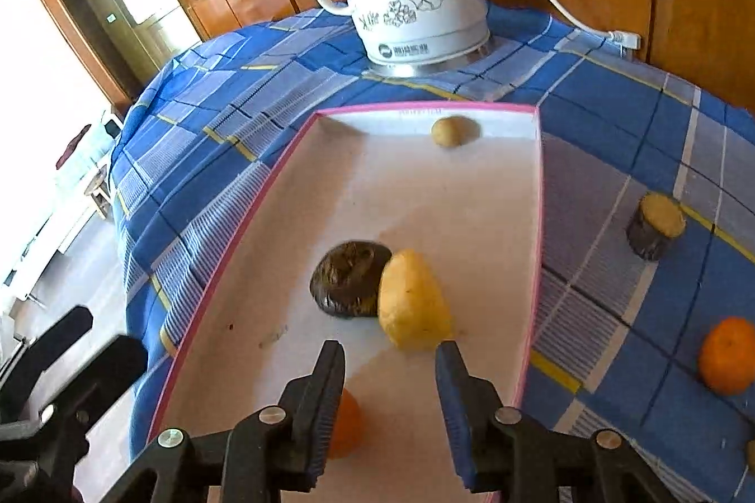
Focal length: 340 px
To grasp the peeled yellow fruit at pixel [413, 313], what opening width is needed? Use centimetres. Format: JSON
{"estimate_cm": 3.2}

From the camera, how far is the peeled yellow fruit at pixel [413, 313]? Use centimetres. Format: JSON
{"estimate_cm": 15.3}

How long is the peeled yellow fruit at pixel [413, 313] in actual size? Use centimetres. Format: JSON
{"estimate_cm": 4.9}

